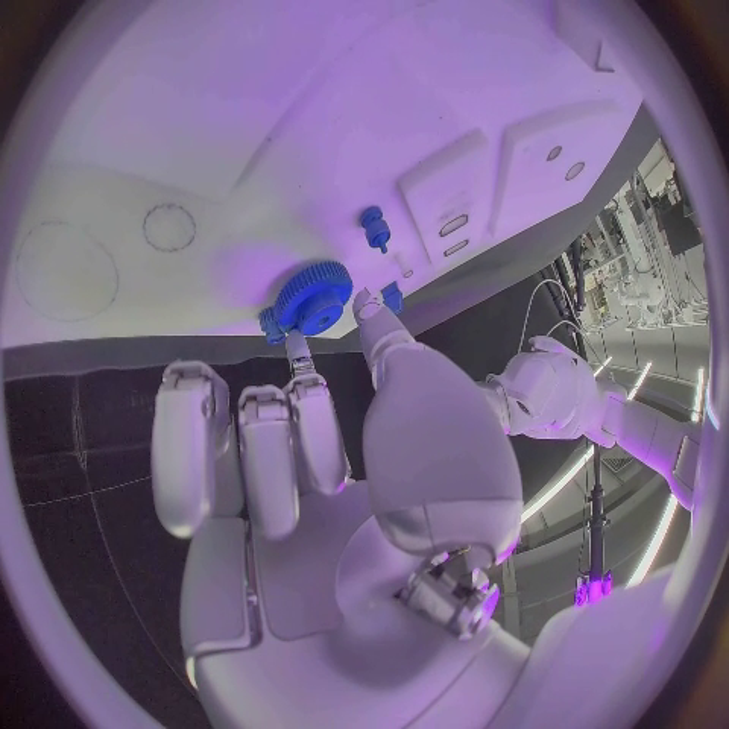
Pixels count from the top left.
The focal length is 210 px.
**Please determine whether point (435, 299) is closer to the camera than point (459, 227). Format: JSON**
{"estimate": false}

**I'd like the distance from the camera to the blue gear located at (315, 296). In cm, please. Format: JSON**
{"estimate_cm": 12.9}

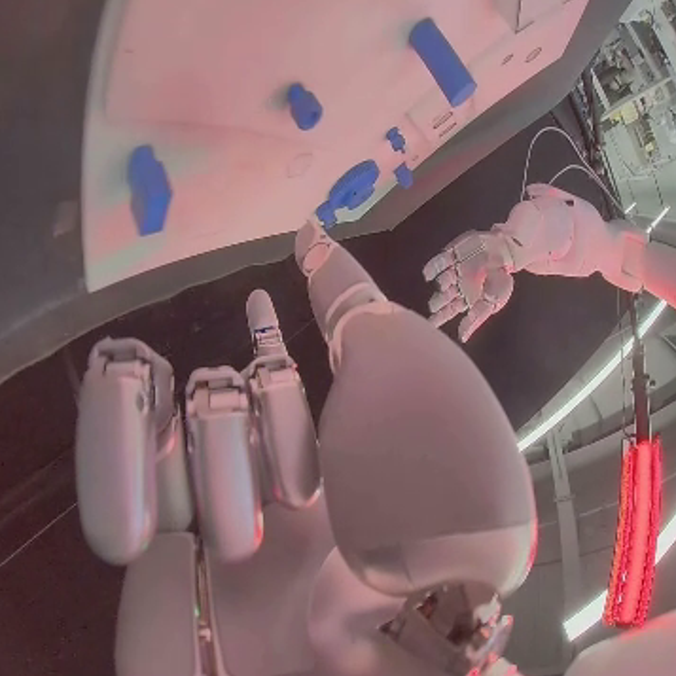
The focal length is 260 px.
**Please determine whether point (284, 163) is closer to the camera than point (309, 194). Format: JSON**
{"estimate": true}

**I'd like the distance from the camera to point (512, 400). In cm, please. Format: JSON**
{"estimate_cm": 114.8}

